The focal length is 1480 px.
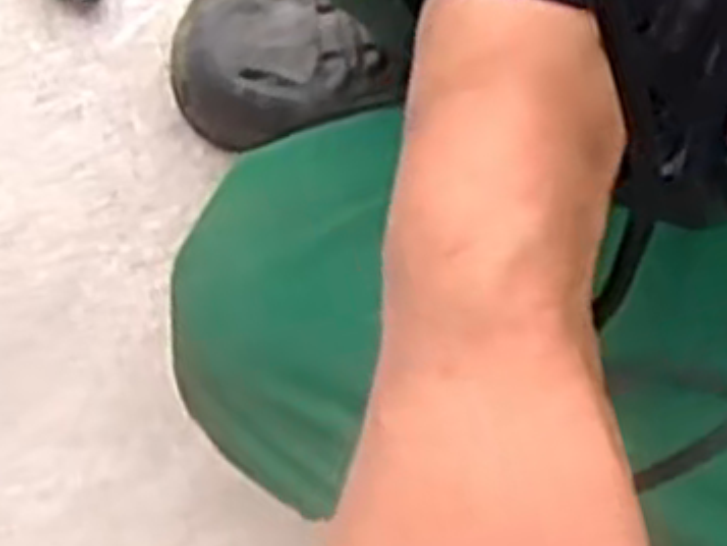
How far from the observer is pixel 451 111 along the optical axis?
29.1cm

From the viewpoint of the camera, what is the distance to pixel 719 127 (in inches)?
13.63

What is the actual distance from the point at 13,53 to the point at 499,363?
1.754 feet

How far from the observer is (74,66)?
76.4 cm

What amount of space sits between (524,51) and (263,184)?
0.300 meters

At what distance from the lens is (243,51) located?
28.25 inches

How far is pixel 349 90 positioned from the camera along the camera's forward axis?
717 millimetres

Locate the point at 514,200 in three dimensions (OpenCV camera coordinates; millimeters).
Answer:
(29, -14, 285)

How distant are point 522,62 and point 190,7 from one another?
502 millimetres

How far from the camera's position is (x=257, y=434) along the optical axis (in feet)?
1.797

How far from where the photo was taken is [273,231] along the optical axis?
552 mm

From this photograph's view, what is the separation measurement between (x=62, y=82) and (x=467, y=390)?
518 millimetres

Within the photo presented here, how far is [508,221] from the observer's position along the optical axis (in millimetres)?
284

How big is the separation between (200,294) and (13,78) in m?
0.264

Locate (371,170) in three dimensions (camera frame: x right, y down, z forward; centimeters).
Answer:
(0.3, -3.7, 53.8)

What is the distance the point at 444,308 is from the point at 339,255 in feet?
0.762

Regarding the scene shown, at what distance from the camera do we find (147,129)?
761 mm

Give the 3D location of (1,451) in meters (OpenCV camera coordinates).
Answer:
(-0.179, 0.088, 0.720)
